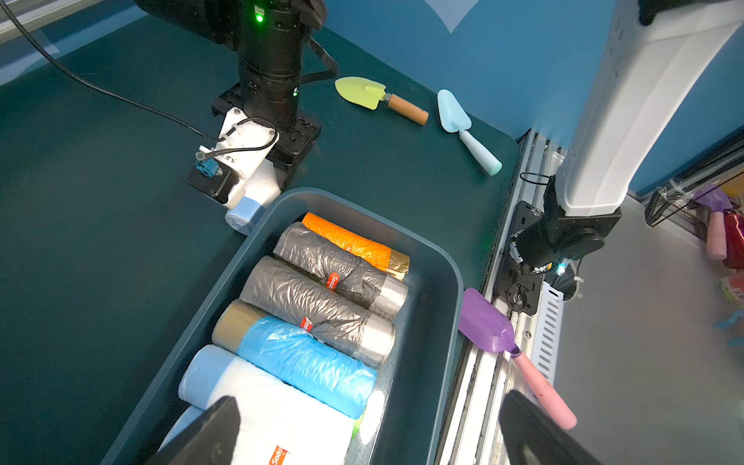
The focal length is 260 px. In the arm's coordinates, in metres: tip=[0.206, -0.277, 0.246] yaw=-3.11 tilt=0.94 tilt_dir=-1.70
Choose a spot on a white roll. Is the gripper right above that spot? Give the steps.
White roll: at (281, 407)
Spot straight below the gripper: (330, 392)
Gap right in the image ~ -0.039 m
Gap up in the image ~ -0.010 m
Image right, in the arm's axes = (cos(yaw), sin(yaw)) = (cos(-3.11), sin(-3.11)) = (-1.000, -0.032)
Image up, in the arm's axes = (-sin(yaw), cos(yaw)) = (0.032, -1.000)
Move = gap right * image right + gap up * image up = -0.039 * (-1.000, -0.032) + (-0.010) * (0.032, -1.000) = (0.039, 0.011) m
Goal = tip + move = (0.206, -0.277) + (0.039, 0.011) = (0.245, -0.266) m
Distance to move = sqrt(0.039**2 + 0.011**2) = 0.041 m
Lined up (within 0.02 m)? 0.041 >= 0.02, so no
